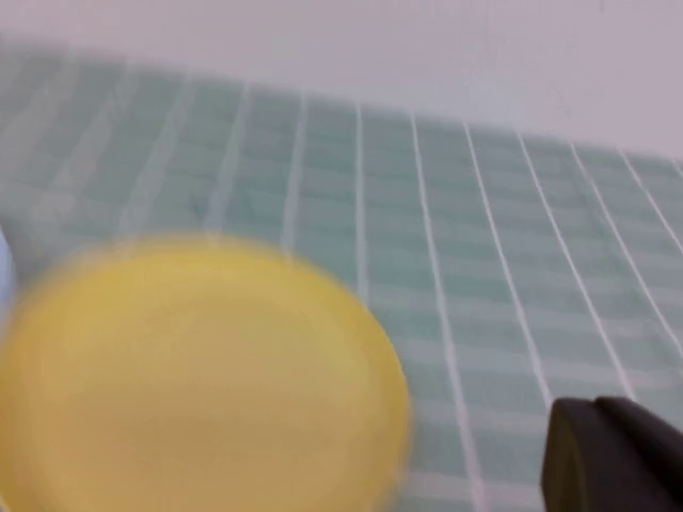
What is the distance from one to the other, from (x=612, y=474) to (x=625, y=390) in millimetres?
298

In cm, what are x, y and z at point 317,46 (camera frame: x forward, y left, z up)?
(52.2, 1.3, 17.5)

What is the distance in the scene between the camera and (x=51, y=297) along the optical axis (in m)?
0.335

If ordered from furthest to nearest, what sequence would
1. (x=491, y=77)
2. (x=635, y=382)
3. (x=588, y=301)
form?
(x=491, y=77) → (x=588, y=301) → (x=635, y=382)

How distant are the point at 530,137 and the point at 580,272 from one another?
176 mm

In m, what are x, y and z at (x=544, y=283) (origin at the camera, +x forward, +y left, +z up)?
(0.415, -0.136, -0.013)

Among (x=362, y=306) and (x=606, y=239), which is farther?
(x=606, y=239)

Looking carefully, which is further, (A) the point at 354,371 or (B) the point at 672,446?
(A) the point at 354,371

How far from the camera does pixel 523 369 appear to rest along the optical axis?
0.355 m

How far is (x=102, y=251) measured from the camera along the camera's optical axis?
1.229ft

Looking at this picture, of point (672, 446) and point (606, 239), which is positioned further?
point (606, 239)

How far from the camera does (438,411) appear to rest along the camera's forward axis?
325 mm

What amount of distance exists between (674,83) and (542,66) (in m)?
0.110

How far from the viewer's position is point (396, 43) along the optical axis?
51.7cm

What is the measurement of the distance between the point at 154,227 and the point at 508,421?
0.234 metres

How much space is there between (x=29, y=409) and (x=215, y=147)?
241 mm

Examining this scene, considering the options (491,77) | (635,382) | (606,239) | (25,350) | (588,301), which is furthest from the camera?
(491,77)

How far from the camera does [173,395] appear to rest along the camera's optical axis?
30.9 centimetres

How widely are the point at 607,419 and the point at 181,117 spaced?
0.446m

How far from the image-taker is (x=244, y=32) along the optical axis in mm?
518

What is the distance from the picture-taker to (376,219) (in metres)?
0.441

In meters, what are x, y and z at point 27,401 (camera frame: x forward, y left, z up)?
(0.295, 0.139, -0.063)

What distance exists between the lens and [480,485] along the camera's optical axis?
0.296 m
